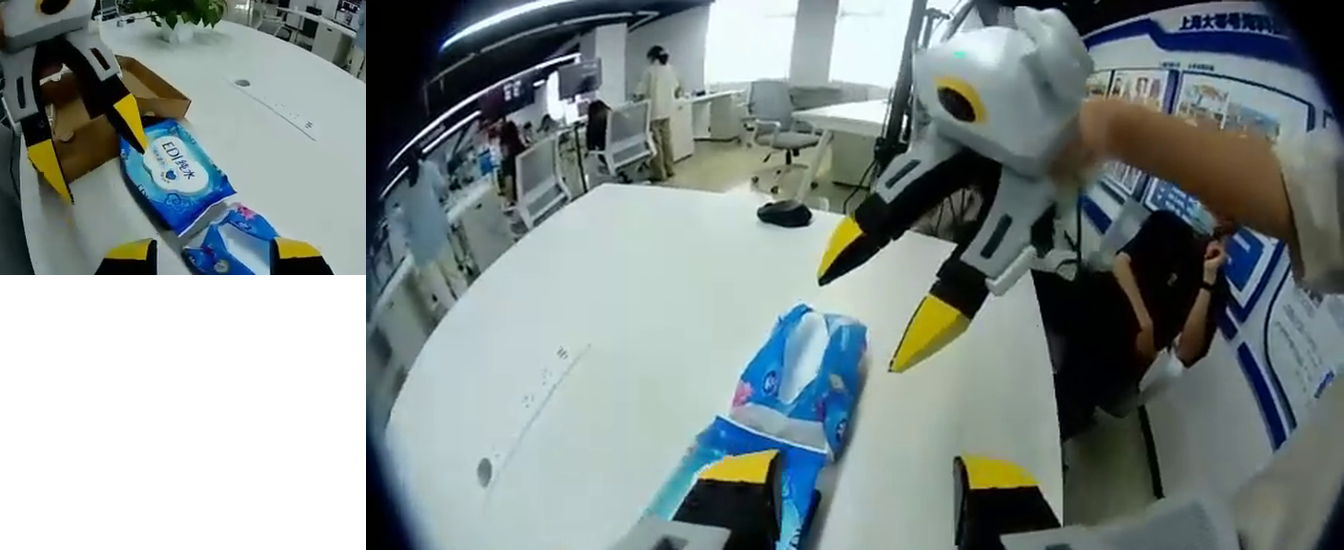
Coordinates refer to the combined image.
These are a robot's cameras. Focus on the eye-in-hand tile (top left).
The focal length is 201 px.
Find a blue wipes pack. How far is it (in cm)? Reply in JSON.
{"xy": [193, 203], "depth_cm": 23.8}
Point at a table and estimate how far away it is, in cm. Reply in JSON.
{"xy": [336, 175], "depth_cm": 32.7}
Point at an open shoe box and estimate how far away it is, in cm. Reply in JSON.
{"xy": [87, 148], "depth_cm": 27.6}
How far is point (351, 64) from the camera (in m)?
1.973
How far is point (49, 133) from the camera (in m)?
0.107
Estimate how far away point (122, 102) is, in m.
0.150
